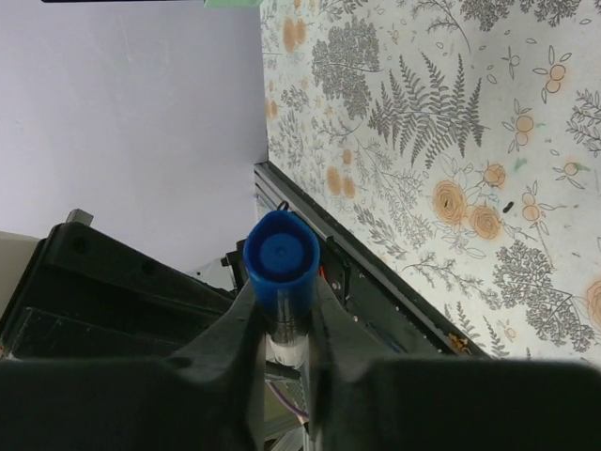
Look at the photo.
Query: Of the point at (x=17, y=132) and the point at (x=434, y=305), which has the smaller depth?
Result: point at (x=434, y=305)
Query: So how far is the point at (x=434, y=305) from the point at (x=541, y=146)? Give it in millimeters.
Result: 195
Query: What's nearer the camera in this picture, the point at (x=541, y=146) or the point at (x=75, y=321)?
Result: point at (x=75, y=321)
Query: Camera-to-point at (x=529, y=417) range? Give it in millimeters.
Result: 31
